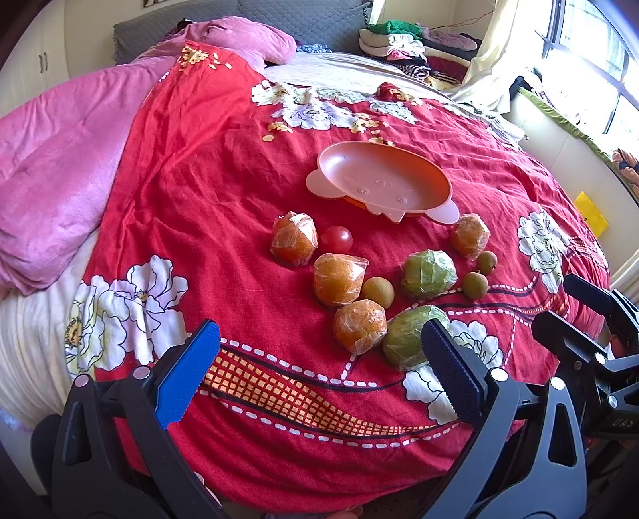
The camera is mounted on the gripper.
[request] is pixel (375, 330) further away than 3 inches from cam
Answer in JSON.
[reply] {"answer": true}
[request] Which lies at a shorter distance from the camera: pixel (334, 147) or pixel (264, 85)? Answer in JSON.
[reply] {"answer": "pixel (334, 147)"}
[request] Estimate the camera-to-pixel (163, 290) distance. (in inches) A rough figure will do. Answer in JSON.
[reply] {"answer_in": 7}
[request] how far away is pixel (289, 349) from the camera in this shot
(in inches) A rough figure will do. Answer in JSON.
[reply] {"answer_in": 6}
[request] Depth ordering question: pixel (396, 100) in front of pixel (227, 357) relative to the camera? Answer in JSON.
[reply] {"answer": false}
